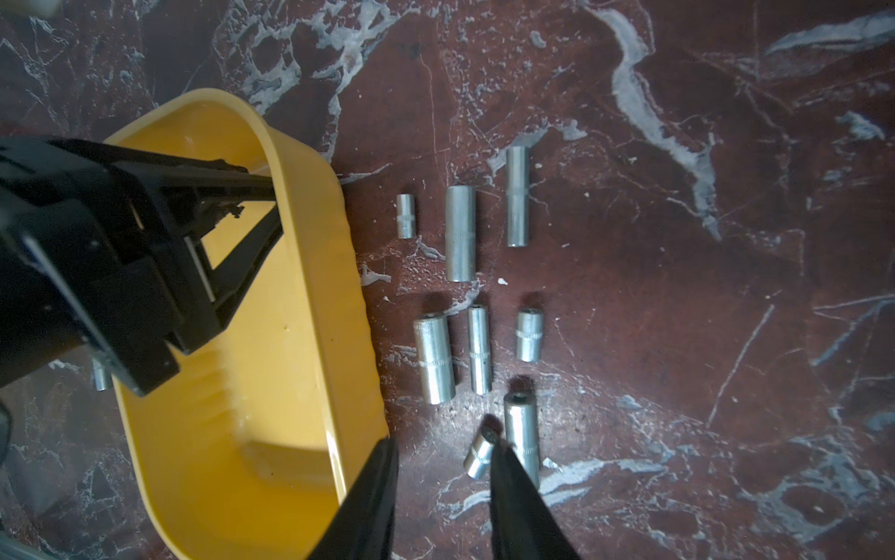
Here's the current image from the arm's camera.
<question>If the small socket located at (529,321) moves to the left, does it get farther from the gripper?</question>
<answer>no</answer>
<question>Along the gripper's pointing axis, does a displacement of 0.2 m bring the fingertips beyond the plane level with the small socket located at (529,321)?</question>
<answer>yes</answer>
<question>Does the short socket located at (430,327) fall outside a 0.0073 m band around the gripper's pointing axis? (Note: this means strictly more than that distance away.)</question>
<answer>yes</answer>
